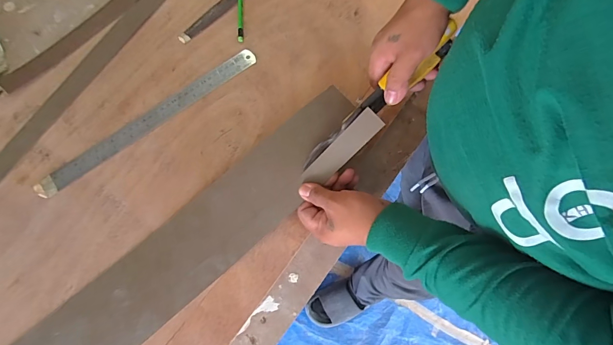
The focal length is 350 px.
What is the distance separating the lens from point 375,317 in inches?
45.01

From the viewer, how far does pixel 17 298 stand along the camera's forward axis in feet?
1.372

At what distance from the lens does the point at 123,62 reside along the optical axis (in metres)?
0.510

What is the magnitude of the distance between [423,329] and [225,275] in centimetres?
93.5

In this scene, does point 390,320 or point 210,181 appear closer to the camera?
point 210,181

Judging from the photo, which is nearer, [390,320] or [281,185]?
[281,185]

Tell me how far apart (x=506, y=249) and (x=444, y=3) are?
0.256 m

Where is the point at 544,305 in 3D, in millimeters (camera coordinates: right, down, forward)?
(194, 108, 283)

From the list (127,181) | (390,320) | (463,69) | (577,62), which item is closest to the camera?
(577,62)

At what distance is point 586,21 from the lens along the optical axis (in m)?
0.203

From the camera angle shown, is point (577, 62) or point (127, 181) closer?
point (577, 62)

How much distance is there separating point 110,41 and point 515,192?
0.562m

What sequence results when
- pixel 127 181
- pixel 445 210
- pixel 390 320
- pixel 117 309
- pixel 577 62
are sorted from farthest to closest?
1. pixel 390 320
2. pixel 445 210
3. pixel 127 181
4. pixel 117 309
5. pixel 577 62

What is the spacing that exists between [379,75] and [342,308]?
857mm

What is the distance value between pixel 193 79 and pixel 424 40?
0.321 m

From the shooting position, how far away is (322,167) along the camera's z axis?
438 mm

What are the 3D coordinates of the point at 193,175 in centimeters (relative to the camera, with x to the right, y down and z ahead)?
(-15.2, 0.4, 46.7)

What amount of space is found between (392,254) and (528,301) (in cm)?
12.6

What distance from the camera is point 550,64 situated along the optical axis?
8.32 inches

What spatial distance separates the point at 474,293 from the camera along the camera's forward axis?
31.6cm

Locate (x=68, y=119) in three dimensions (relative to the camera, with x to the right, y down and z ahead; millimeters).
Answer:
(-328, -73, 480)

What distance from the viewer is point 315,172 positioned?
1.449ft

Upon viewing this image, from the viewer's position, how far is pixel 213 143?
0.481 m
